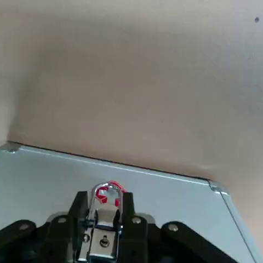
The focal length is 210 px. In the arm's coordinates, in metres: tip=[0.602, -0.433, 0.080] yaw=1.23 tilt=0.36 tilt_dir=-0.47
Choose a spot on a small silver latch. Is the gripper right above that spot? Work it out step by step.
Small silver latch: at (103, 241)
Where the gripper would land: (114, 146)
Gap right in the image ≈ 0.001 m
Gap up in the image ≈ -0.010 m
Image right, in the arm's axes = (cos(yaw), sin(yaw)) = (cos(1.23), sin(1.23)) = (0.334, 0.942)
Image up, in the arm's axes = (-sin(yaw), cos(yaw)) = (-0.942, 0.334)
Move = gap right · image right + gap up · image up = 0.001 · (0.334, 0.942) + (-0.010) · (-0.942, 0.334) = (0.010, -0.002) m
Goal = tip + move = (0.602, -0.433) + (0.010, -0.002) = (0.612, -0.435) m
Length of the move = √(0.010² + (-0.002)²) = 0.010 m
Lined up (within 0.02 m)? 0.010 < 0.02, so yes
